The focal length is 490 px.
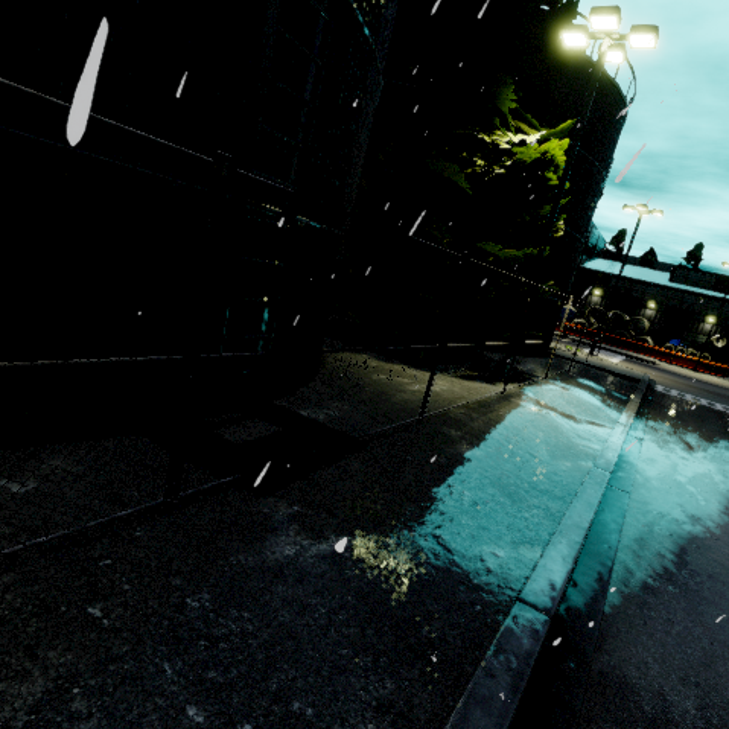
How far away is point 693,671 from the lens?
4.07 metres

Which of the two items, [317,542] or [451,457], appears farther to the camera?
[451,457]

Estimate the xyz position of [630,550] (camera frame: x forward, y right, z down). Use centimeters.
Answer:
(611, 355, 248)

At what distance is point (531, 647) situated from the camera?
3556mm

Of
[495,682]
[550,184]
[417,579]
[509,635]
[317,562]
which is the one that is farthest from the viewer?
[550,184]

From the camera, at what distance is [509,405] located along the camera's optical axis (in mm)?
12163

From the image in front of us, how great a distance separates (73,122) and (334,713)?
363 cm

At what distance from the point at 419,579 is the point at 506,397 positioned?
8877 mm

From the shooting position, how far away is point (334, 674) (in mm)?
3522

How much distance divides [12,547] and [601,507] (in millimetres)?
7156

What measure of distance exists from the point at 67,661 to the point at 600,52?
16.8 metres

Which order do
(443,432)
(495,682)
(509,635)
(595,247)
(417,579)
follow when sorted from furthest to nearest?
(595,247)
(443,432)
(417,579)
(509,635)
(495,682)

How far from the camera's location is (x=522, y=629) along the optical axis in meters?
3.74

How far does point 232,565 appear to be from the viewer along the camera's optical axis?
163 inches

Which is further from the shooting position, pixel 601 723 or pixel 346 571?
pixel 346 571

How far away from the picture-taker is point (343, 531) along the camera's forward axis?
16.3 ft

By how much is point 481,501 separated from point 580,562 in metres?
1.70

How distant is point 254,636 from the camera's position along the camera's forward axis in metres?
3.65

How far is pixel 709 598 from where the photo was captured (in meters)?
5.34

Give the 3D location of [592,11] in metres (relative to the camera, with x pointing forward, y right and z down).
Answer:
(12.41, 5.84, -8.88)

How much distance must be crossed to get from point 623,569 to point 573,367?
60.6ft

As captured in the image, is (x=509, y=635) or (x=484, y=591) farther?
(x=484, y=591)

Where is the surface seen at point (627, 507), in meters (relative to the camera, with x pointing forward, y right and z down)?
(7.41, 4.23, 2.31)
